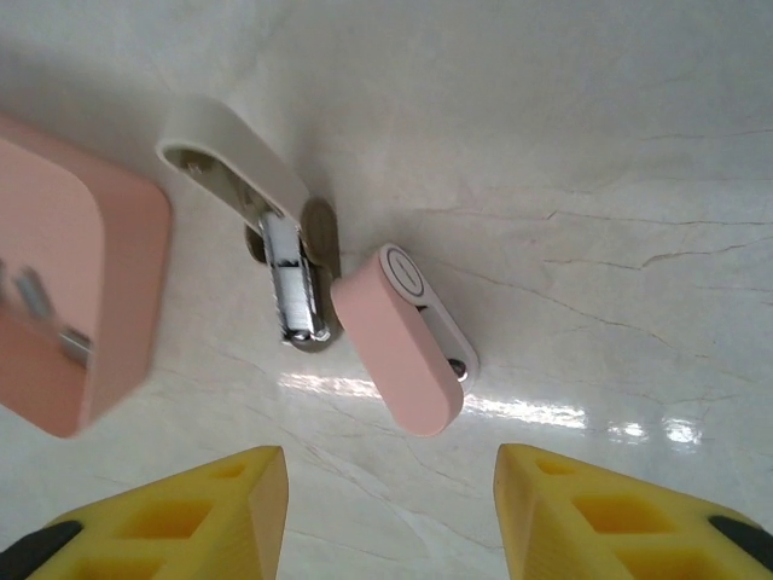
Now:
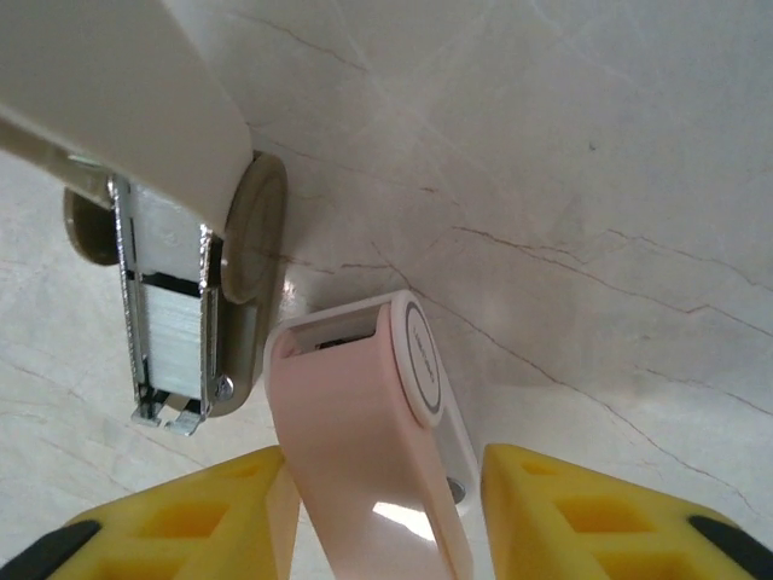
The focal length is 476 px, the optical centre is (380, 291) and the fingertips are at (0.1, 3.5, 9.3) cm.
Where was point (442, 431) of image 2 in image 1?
[434, 322]
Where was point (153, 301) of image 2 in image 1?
[283, 276]
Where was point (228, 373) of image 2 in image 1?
[325, 320]
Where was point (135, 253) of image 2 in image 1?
[273, 253]
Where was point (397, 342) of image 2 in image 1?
[383, 263]
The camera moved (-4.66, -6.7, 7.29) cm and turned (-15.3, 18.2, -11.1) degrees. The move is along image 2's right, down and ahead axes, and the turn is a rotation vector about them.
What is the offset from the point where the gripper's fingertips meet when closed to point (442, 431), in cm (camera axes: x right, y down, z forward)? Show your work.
Same point in image 1: (434, 322)
Lens distortion: small
With the camera's turn undone = (434, 322) rotated by (15.3, -18.2, 11.1) degrees = (286, 188)
Shift in y = 188 - 431 = -243 px
Pixels from centre = 188 - 291 = -103 px
Depth = (focal length * move down - pixels from centre * move ahead) / shift = (476 * (-6.7) - (-103) * 7.29) / (-243) = (-3189.2 - (-750.87)) / (-243) = -2438.33 / (-243) = 10.0 cm
Right of the camera = (x - centre x) * depth / focal length = (442 - 380) * 10.0 / 476 = 1.3 cm
Down from the camera = (y - centre y) * depth / focal length = (431 - 291) * 10.0 / 476 = 2.9 cm
Offset = (right, down, depth) - fingertips = (1.3, 2.9, 10.0) - (0.1, 3.5, 9.3) = (1.2, -0.6, 0.7) cm
Would closing now pinch that exact spot? maybe
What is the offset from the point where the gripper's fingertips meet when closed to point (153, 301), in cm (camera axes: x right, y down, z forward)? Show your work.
Same point in image 1: (283, 276)
Lens distortion: small
With the camera's turn undone = (283, 276) rotated by (15.3, -18.2, 11.1) degrees = (117, 94)
Shift in y = 94 - 301 = -207 px
Pixels from centre = 94 - 291 = -197 px
Depth = (focal length * move down - pixels from centre * move ahead) / shift = (476 * (-6.7) - (-197) * 7.29) / (-207) = (-3189.2 - (-1436.13)) / (-207) = -1753.07 / (-207) = 8.5 cm
Right of the camera = (x - centre x) * depth / focal length = (153 - 380) * 8.5 / 476 = -4.1 cm
Down from the camera = (y - centre y) * depth / focal length = (301 - 291) * 8.5 / 476 = 0.2 cm
Offset = (right, down, depth) - fingertips = (-4.1, 0.2, 8.5) - (0.1, 3.5, 9.3) = (-4.2, -3.3, -0.8) cm
Would closing now pinch that exact spot? no
